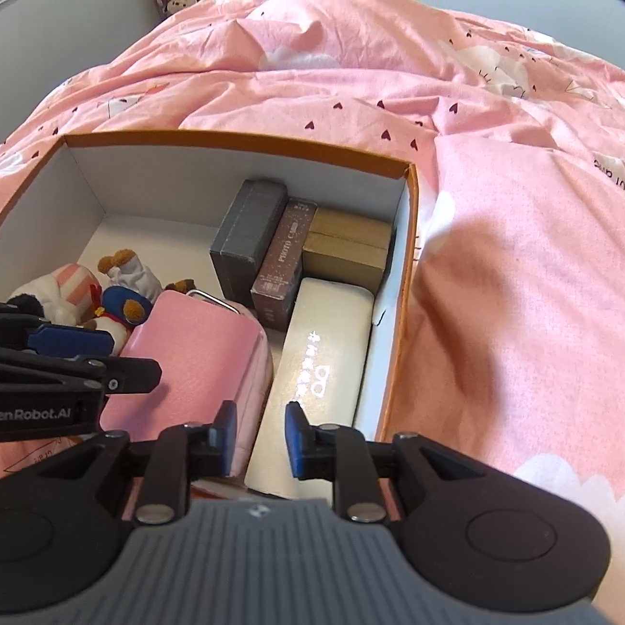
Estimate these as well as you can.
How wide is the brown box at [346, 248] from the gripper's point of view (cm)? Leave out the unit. 6
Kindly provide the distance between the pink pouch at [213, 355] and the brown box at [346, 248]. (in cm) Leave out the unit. 12
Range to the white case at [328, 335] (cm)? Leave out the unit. 25
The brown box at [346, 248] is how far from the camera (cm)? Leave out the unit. 24
